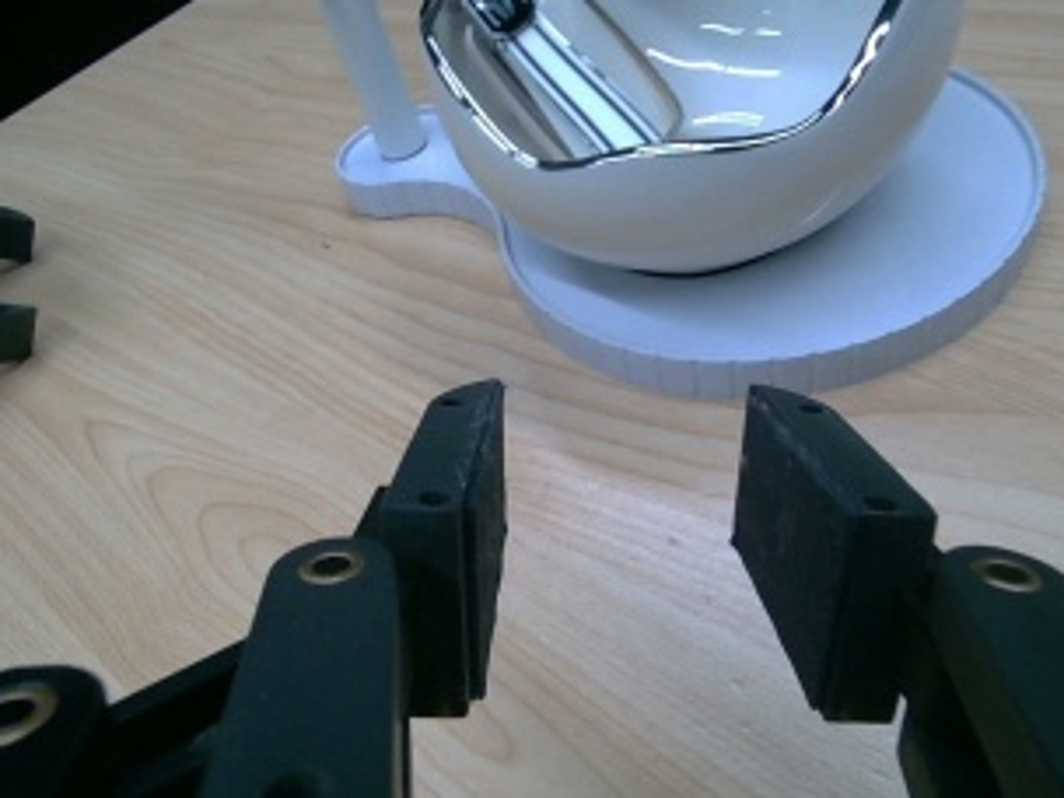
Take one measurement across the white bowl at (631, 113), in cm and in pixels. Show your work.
True size ≈ 11.0 cm
Edge pixels: (449, 136), (908, 136)
Apparent size = 908 - 449 = 459 px
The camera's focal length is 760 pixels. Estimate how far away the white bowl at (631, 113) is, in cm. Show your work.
Depth = focal length × true size / apparent size = 760 × 11.0 / 459 = 18.2 cm
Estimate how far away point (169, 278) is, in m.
0.315
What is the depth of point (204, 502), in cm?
22.9
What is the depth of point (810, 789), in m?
0.146
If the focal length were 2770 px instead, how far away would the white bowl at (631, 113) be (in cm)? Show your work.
Depth = focal length × true size / apparent size = 2770 × 11.0 / 459 = 66.4 cm
